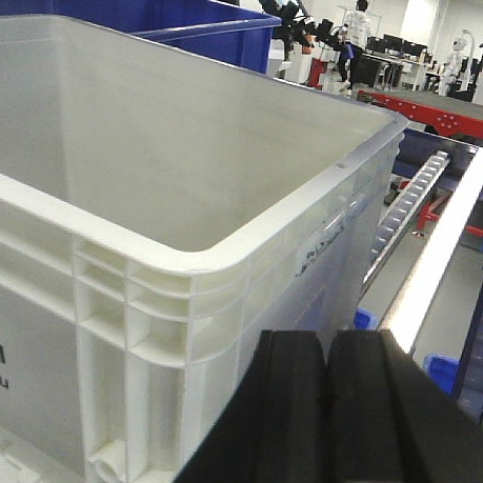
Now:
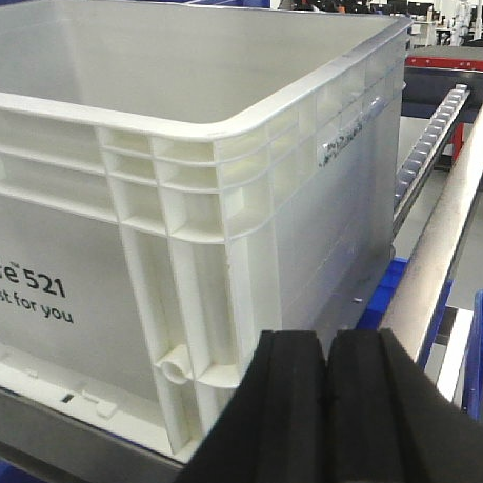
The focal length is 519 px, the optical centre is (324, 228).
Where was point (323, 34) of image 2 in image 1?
[320, 113]
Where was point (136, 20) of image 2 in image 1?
[133, 55]
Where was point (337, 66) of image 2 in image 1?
[329, 179]
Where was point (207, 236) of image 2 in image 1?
[168, 357]
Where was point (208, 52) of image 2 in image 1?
[202, 103]
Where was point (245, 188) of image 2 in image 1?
[217, 316]
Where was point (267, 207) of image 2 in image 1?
[236, 330]
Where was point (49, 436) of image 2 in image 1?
out of view
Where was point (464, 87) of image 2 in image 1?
[445, 155]
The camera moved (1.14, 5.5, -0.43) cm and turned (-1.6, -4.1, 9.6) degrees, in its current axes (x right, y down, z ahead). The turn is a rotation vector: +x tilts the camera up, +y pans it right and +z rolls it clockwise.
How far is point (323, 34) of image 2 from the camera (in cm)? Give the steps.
Match in image 1: (320, 113)
Lens distortion: small
Without the rotation = (320, 113) rotated by (1.6, 4.1, -9.6) degrees = (337, 97)
Shift in y = 97 - 34 = 63 px
Pixels from centre = 97 - 228 = -131 px
Depth = (focal length × move down - pixels from centre × move ahead) / shift = (519 × 5.5 - (-131) × (-0.43)) / 63 = (2854.5 - 56.33) / 63 = 2798.17 / 63 = 44.4 cm
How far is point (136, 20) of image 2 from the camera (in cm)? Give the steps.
Match in image 1: (133, 55)
Lens distortion: small
Without the rotation = (133, 55) rotated by (1.6, 4.1, -9.6) degrees = (146, 74)
Shift in y = 74 - 20 = 54 px
Pixels from centre = 74 - 228 = -154 px
Depth = (focal length × move down - pixels from centre × move ahead) / shift = (519 × 5.5 - (-154) × (-0.43)) / 54 = (2854.5 - 66.22) / 54 = 2788.28 / 54 = 51.6 cm
